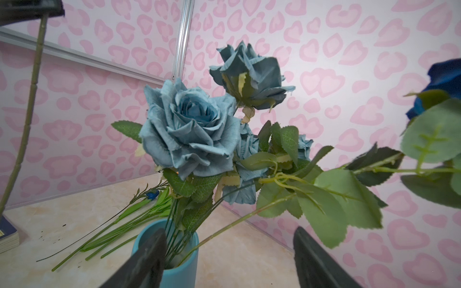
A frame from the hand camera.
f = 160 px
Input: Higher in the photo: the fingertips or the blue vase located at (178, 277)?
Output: the fingertips
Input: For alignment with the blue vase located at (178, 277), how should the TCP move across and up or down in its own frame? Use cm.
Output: left: 5.0 centimetres / down: 9.8 centimetres
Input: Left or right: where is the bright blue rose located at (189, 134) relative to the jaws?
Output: left
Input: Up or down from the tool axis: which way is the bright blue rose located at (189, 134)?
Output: up
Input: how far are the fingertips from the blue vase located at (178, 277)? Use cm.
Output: 11.4 centimetres
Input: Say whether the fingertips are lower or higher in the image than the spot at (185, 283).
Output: higher
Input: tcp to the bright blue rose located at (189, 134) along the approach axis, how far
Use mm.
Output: 50 millimetres
